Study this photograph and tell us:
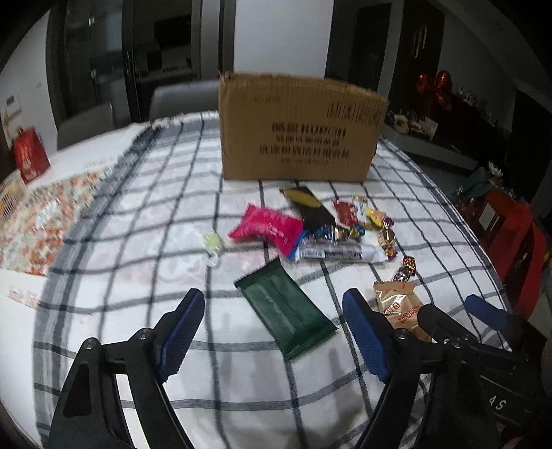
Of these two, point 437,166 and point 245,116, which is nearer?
point 245,116

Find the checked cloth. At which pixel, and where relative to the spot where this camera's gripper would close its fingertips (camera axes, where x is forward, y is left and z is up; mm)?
[155, 214], offset (130, 162, 63)

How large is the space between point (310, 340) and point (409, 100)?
9.360ft

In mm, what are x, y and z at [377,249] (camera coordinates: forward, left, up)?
(234, -124, -18)

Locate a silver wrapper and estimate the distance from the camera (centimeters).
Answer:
(338, 252), 21.9 centimeters

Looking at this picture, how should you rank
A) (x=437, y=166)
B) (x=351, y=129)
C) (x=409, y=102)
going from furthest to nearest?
(x=437, y=166) > (x=409, y=102) > (x=351, y=129)

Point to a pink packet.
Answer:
(269, 228)

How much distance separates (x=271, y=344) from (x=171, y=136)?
0.519m

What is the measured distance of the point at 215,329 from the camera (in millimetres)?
170

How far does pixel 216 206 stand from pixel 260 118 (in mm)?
130

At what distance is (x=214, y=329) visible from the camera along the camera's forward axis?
16.9cm

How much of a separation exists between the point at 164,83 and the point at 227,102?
3.369m

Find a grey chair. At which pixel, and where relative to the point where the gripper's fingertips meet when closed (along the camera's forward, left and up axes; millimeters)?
[183,100], offset (444, 310, 496)

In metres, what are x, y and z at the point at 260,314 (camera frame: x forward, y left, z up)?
(0.175, 0.012, -0.069)

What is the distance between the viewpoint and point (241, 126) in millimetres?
244

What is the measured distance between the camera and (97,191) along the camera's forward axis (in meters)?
0.295

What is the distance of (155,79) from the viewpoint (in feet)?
7.190

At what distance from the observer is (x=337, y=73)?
260.5 cm

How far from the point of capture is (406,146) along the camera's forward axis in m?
1.908

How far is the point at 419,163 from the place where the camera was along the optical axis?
2201 millimetres

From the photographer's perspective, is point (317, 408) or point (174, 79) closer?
point (317, 408)

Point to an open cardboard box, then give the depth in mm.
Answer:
[300,128], 254 mm

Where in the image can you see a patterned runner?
(31, 214)
